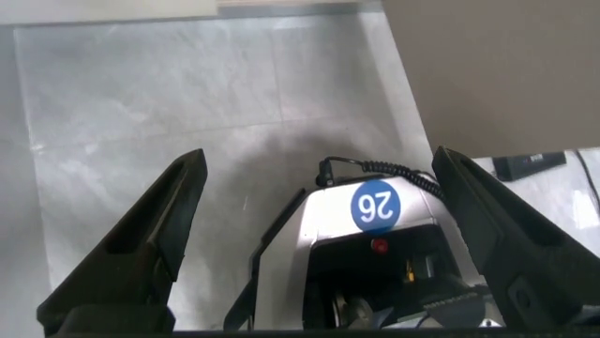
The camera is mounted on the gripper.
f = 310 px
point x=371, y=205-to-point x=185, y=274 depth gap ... 167 millimeters.
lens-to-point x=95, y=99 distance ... 661 millimeters.
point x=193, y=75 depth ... 687 millimeters.
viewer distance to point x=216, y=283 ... 729 millimeters.
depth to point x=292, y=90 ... 733 millimeters.
